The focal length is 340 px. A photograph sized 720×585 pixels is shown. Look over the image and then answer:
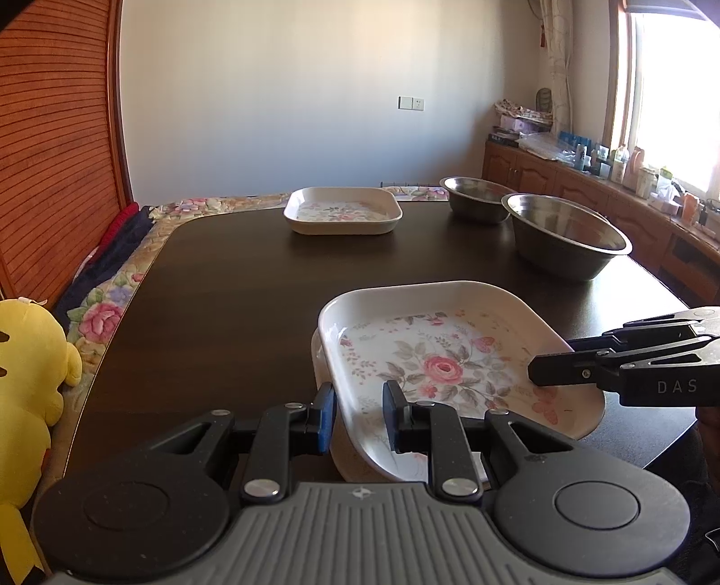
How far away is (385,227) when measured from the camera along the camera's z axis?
38.8cm

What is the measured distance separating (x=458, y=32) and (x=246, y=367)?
240.2 centimetres

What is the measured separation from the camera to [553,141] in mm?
1604

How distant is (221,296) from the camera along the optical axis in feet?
0.92

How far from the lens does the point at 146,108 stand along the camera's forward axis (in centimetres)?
145.6

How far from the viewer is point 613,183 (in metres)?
1.26

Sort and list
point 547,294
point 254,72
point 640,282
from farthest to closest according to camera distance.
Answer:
point 254,72, point 640,282, point 547,294

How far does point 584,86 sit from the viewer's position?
1384mm

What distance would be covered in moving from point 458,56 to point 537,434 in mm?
2401

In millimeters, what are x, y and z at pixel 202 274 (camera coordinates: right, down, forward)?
(-162, -38, 310)

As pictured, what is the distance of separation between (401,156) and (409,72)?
58.5cm

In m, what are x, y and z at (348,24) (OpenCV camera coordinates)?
(-0.091, -1.723, 1.453)

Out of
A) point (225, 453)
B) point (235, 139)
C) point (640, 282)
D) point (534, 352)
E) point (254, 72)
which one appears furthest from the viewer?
point (235, 139)

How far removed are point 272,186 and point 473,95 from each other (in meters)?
1.49

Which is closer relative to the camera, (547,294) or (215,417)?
(215,417)

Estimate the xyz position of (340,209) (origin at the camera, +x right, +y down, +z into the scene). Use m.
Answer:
(-0.032, -0.141, 0.450)

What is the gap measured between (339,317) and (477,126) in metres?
2.34

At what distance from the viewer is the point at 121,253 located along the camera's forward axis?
2.641 feet

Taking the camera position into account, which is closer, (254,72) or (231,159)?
(254,72)

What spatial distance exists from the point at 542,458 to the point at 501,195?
1.625 feet

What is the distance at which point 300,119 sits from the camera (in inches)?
69.61

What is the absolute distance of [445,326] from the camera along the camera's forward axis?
211 millimetres

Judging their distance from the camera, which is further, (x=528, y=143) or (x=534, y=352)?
(x=528, y=143)
